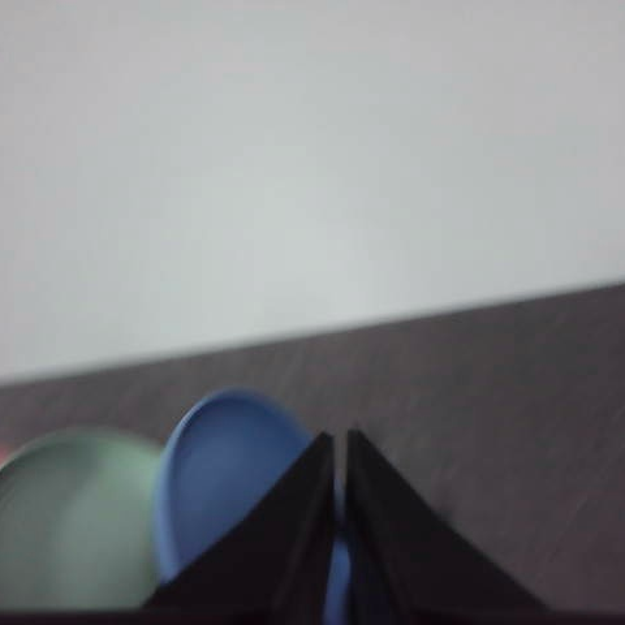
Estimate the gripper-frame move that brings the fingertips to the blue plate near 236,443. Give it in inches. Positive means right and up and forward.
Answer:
[-2.9, -6.7, 10.0]
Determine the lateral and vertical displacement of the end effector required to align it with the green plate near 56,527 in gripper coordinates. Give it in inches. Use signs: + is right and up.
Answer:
[-8.4, -9.6]
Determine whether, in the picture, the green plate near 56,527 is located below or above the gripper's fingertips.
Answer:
below
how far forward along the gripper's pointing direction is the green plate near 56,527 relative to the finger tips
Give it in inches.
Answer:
10.0
